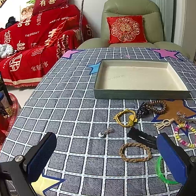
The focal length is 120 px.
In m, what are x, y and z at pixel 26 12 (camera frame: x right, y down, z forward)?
(-1.269, -1.472, 1.401)

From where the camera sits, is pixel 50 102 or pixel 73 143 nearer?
pixel 73 143

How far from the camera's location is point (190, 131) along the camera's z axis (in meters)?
0.220

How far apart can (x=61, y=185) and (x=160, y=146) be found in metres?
0.189

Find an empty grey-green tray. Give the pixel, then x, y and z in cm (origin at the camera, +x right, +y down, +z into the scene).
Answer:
(141, 95), at (11.9, -0.8, 31.2)

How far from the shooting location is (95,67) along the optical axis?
0.502m

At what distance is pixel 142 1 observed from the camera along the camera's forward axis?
1.064 metres

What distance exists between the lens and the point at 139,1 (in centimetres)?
107.1

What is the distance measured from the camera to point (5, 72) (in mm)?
1259

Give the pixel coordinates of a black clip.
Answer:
(141,137)

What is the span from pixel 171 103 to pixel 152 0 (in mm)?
1841

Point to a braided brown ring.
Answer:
(135,152)

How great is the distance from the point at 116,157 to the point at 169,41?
5.180 feet

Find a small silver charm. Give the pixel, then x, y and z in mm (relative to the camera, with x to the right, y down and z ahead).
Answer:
(104, 133), at (15, 77, 254)

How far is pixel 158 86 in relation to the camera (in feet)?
1.175

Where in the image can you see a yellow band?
(125, 118)

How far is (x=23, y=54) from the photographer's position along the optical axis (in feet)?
4.089

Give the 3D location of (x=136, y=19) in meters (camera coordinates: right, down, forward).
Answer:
(0.419, -0.884, 1.083)

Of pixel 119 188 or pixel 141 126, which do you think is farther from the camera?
pixel 141 126

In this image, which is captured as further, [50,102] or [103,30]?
[103,30]

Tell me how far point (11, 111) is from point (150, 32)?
152.9cm

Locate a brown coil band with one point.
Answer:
(156,105)

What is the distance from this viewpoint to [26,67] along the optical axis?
123.0 cm
